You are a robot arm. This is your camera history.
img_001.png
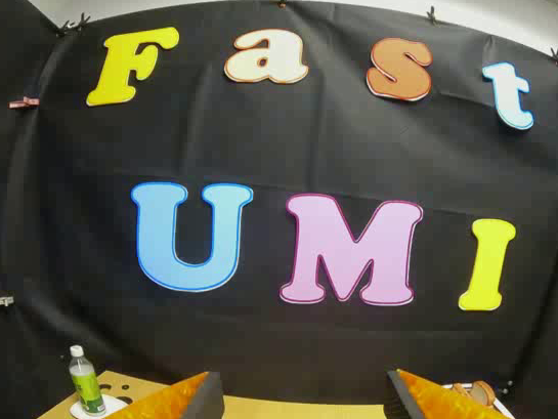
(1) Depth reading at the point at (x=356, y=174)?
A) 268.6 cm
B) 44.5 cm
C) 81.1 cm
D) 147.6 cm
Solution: C
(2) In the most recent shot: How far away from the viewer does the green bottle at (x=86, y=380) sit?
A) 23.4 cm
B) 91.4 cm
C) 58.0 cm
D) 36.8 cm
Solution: C
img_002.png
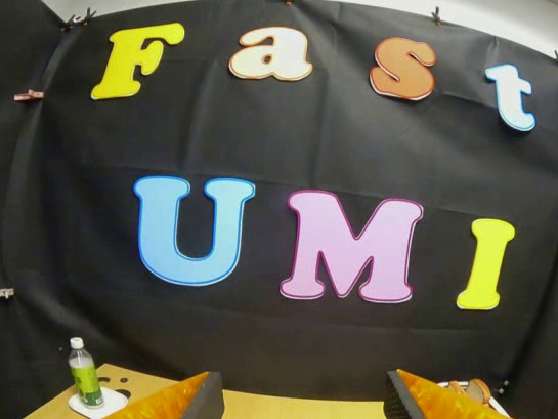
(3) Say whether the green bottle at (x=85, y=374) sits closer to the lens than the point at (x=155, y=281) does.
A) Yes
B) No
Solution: A
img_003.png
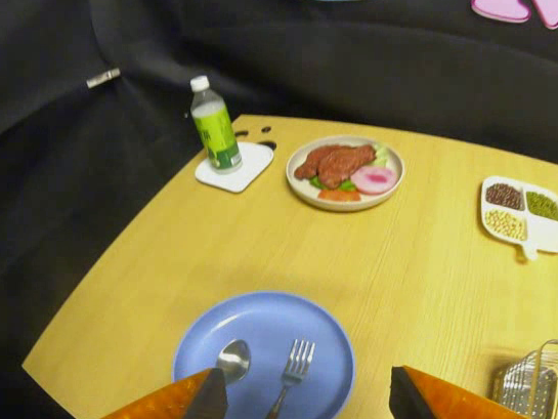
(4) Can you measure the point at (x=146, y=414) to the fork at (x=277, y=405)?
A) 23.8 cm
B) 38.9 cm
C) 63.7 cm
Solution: A
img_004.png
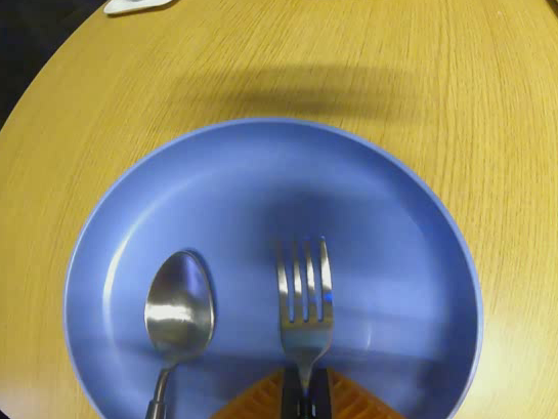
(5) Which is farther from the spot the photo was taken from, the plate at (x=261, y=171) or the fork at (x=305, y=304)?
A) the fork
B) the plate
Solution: B
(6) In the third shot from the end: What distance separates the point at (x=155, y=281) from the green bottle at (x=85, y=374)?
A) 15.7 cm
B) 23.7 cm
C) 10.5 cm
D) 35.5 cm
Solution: D
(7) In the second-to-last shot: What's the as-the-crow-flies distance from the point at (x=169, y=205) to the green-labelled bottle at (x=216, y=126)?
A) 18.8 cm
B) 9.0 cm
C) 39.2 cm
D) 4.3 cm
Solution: A
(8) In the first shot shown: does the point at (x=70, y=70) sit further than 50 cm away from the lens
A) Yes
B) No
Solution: A
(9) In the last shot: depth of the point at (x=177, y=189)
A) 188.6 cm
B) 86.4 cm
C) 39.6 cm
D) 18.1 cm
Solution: D
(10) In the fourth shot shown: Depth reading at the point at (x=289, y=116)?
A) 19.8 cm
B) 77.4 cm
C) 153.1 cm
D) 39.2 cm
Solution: A
